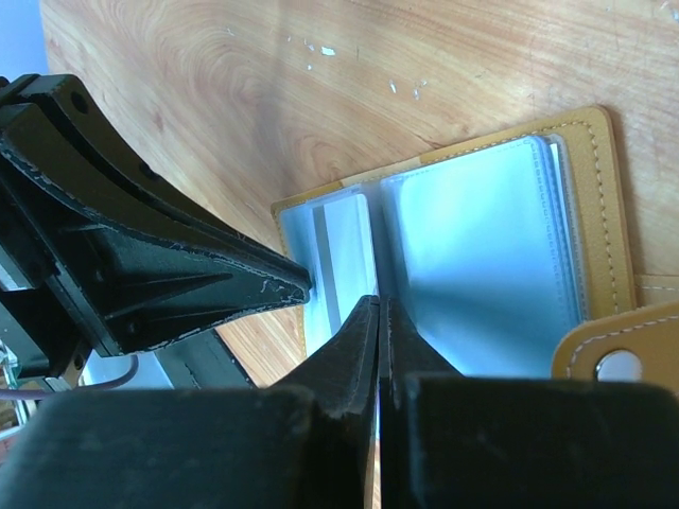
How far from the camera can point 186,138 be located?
299mm

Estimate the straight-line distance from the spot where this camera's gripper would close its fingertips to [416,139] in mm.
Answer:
59

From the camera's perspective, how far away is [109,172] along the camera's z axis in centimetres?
16.9

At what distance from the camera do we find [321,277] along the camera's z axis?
7.56 inches

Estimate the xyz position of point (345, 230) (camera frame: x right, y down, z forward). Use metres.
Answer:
(0.003, -0.009, 0.175)

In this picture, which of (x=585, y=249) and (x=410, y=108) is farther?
(x=410, y=108)

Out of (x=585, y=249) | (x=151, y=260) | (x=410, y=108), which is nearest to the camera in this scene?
(x=585, y=249)

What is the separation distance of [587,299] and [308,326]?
139 millimetres

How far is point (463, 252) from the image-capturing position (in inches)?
5.36

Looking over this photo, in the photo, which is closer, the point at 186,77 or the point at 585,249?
the point at 585,249

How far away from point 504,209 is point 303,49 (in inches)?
4.46

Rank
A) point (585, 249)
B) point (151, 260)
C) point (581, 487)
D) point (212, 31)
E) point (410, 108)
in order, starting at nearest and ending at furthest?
1. point (581, 487)
2. point (585, 249)
3. point (410, 108)
4. point (151, 260)
5. point (212, 31)

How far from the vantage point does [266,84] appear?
21.4 centimetres

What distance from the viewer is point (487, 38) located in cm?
12.2

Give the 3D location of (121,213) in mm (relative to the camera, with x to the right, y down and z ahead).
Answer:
(-73, -14, 160)

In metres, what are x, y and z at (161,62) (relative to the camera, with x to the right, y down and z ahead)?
(-0.114, -0.125, 0.304)

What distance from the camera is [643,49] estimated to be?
94 millimetres

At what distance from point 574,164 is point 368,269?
0.080 m

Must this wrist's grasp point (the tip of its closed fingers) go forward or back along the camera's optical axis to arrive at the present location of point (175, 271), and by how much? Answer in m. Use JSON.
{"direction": "forward", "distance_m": 0.033}

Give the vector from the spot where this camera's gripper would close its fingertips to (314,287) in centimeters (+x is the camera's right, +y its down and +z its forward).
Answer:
(-1.7, -0.3, 5.1)

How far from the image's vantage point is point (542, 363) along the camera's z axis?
0.121 meters

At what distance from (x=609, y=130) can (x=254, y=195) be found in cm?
18.0

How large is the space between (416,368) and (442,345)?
0.070m

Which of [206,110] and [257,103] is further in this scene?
[206,110]

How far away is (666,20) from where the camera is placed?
89 millimetres

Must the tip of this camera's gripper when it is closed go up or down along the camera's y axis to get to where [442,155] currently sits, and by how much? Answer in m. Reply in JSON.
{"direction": "up", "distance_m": 0.048}

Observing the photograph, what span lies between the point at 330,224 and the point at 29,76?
4.50 inches
